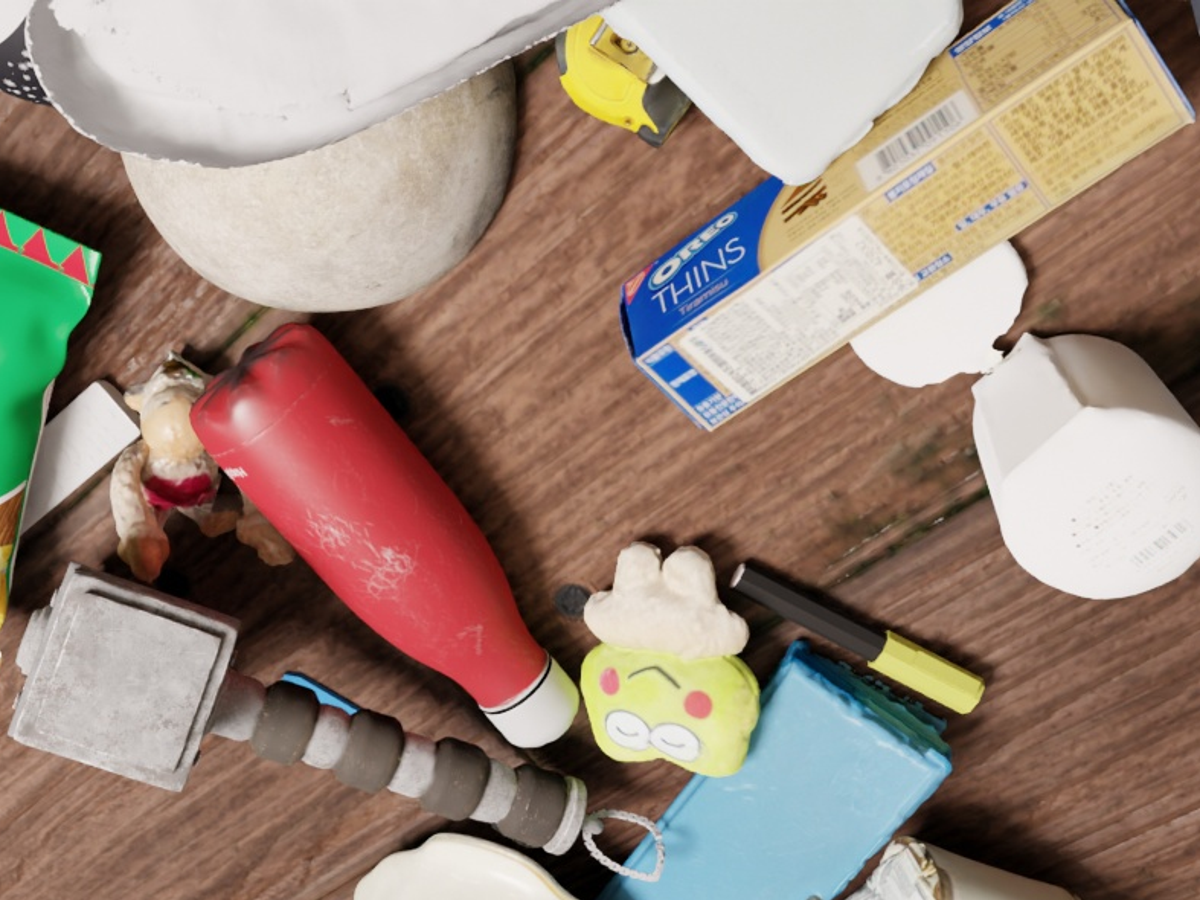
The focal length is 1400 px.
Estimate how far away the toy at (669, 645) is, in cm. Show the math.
Edges: (696, 547), (696, 774)
Actual size ≈ 10.8 cm
Size in the image = 774 − 547 = 227 px
Depth = focal length × actual size / size in the image = 1400 × 10.8 / 227 = 66.6 cm
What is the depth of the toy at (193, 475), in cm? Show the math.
Edges: (172, 352), (275, 566)
Actual size ≈ 11.4 cm
Size in the image = √((275 − 172)² + (566 − 352)²) = 237 px
Depth = focal length × actual size / size in the image = 1400 × 11.4 / 237 = 67.3 cm
